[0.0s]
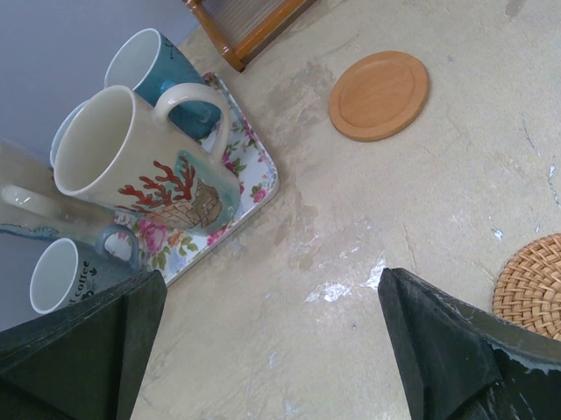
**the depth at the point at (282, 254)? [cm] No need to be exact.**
By my estimate, the point at (282, 254) is 33cm from the camera.

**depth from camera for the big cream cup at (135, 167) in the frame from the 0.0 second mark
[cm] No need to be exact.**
The distance from the camera to the big cream cup at (135, 167) in the frame from the 0.0 second mark is 27cm.

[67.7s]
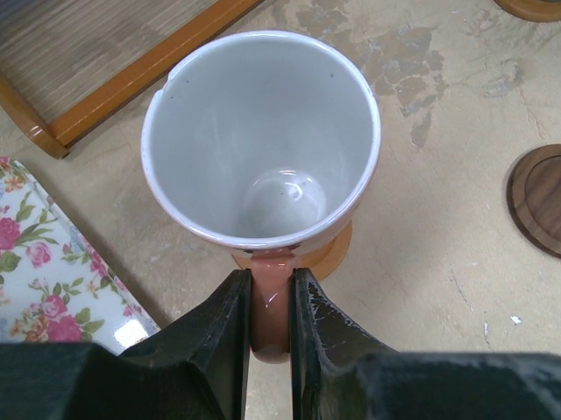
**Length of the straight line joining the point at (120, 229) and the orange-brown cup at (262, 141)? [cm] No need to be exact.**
The straight-line distance between the point at (120, 229) and the orange-brown cup at (262, 141) is 16cm.

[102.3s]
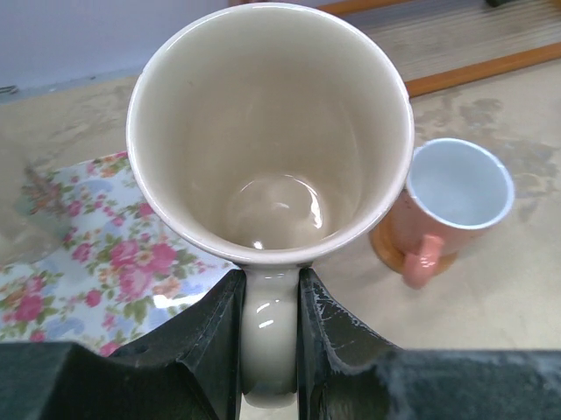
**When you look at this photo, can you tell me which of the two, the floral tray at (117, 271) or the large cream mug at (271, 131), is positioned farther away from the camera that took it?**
Of the floral tray at (117, 271) and the large cream mug at (271, 131), the one with the larger depth is the floral tray.

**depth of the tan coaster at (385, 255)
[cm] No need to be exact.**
Along the camera's viewing axis, the tan coaster at (385, 255) is 36cm out.

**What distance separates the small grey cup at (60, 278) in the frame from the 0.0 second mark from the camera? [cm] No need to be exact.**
The z-distance from the camera to the small grey cup at (60, 278) in the frame from the 0.0 second mark is 35cm.

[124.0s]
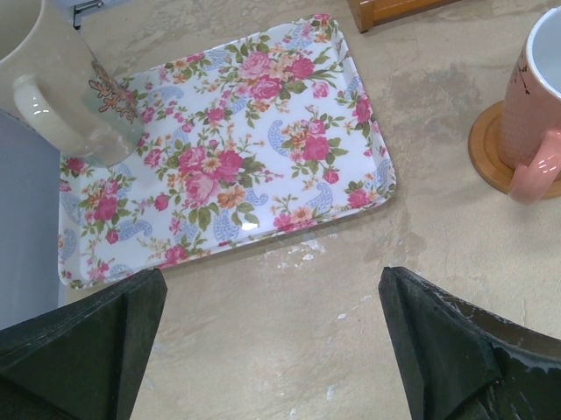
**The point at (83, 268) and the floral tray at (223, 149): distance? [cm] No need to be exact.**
The point at (83, 268) and the floral tray at (223, 149) are 16cm apart.

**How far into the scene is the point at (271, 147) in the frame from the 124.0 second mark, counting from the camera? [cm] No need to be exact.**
Relative to the camera, the point at (271, 147) in the frame from the 124.0 second mark sits at a depth of 34cm.

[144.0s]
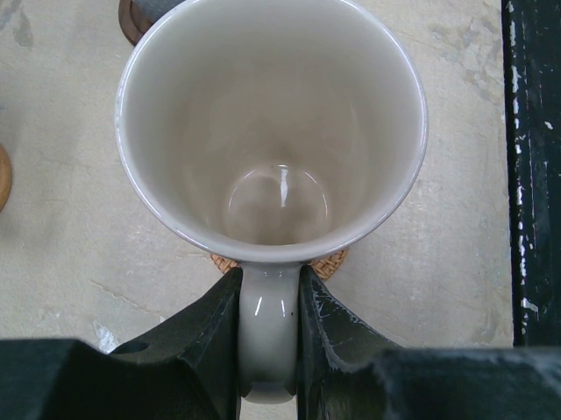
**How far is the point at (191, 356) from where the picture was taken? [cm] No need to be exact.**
The point at (191, 356) lies at roughly 7cm from the camera.

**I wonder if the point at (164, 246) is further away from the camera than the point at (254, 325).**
yes

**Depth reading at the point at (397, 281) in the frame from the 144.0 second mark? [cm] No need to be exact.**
The point at (397, 281) in the frame from the 144.0 second mark lies at roughly 24cm from the camera.

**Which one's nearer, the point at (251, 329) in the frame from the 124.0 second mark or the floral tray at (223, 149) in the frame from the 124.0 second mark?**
Of the floral tray at (223, 149) in the frame from the 124.0 second mark and the point at (251, 329) in the frame from the 124.0 second mark, the one nearer the lens is the point at (251, 329) in the frame from the 124.0 second mark.

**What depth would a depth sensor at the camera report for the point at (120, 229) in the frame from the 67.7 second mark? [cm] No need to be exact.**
The photo places the point at (120, 229) in the frame from the 67.7 second mark at a depth of 28cm.

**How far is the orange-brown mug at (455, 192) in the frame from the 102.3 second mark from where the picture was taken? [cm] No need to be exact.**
Along the camera's viewing axis, the orange-brown mug at (455, 192) in the frame from the 102.3 second mark is 33cm out.

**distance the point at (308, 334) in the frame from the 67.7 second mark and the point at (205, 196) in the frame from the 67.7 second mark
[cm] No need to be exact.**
The distance separating the point at (308, 334) in the frame from the 67.7 second mark and the point at (205, 196) in the frame from the 67.7 second mark is roughly 9cm.

